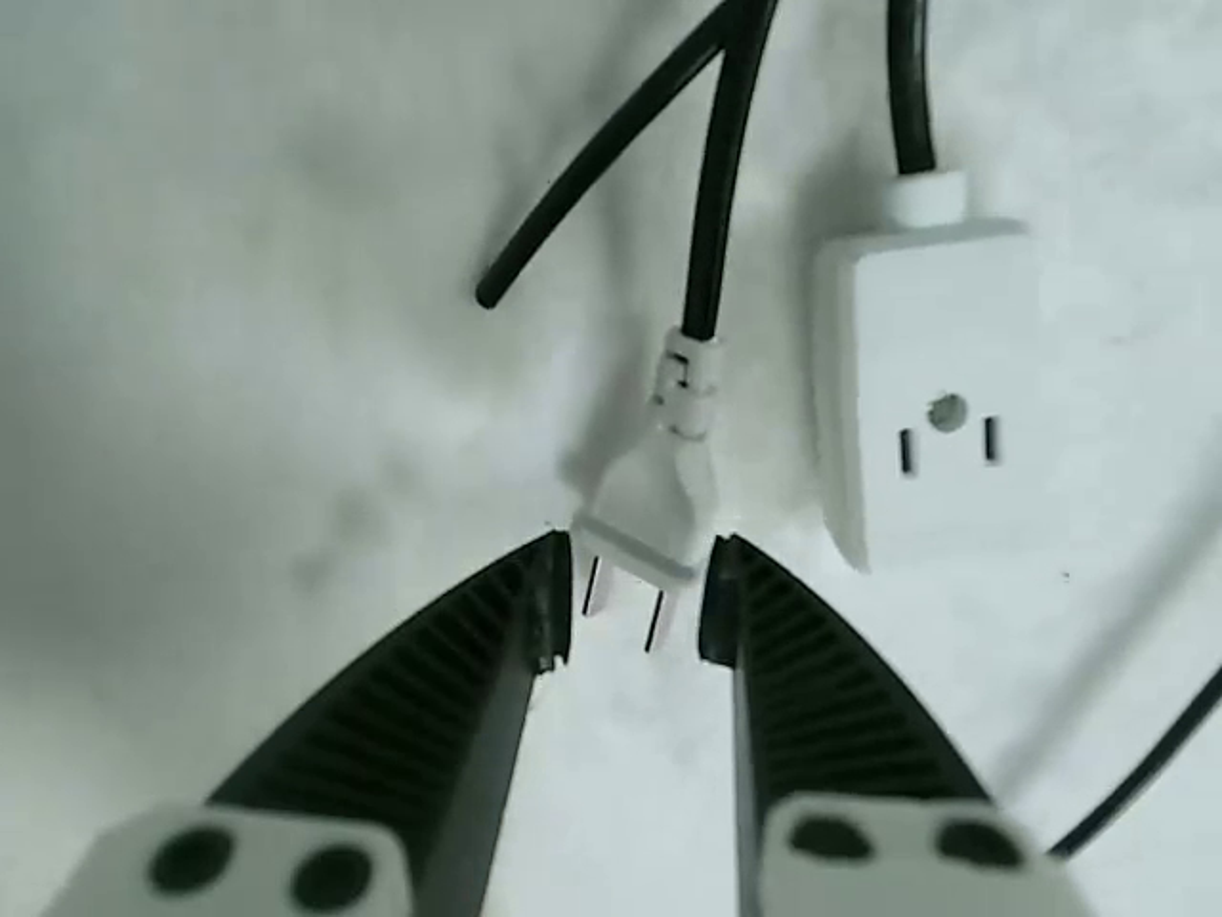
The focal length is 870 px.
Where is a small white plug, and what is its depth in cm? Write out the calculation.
Location: (646, 524)
Edges: (616, 461), (715, 511)
Apparent size = √((715 − 616)² + (511 − 461)²) = 111 px
Actual size ≈ 1.8 cm
Distance from the camera = focal length × actual size / apparent size = 870 × 1.8 / 111 = 14.1 cm
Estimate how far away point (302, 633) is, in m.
0.161
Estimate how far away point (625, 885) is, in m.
0.185
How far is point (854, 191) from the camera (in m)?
0.132
